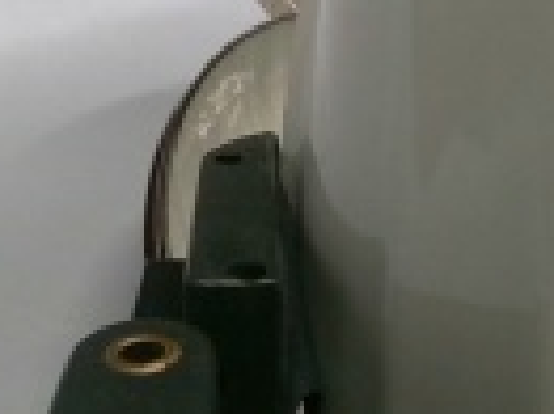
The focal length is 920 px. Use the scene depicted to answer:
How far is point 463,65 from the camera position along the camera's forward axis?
66mm

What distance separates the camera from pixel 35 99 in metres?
0.235

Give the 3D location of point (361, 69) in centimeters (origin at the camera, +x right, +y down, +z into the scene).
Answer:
(0.7, -1.1, 7.3)

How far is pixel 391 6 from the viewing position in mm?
68

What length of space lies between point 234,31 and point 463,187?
235 millimetres

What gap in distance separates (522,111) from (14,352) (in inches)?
5.87

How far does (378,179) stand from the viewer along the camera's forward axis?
7.1cm

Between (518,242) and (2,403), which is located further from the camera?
(2,403)

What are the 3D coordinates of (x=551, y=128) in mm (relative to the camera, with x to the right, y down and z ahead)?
(19, -6, 65)

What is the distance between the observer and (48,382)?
0.624ft

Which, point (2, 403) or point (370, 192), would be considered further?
point (2, 403)

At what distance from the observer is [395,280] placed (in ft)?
0.230

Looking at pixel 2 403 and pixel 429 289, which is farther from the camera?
pixel 2 403

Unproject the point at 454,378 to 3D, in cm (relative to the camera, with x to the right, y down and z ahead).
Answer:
(1.3, 1.3, 6.9)

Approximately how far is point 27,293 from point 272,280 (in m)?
0.132

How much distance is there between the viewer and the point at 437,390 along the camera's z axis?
70mm

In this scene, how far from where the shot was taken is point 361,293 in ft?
0.244

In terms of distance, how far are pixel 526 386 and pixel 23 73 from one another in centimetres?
19.5

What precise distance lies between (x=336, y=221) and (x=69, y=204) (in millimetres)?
152

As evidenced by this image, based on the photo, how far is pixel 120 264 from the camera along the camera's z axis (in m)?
0.217
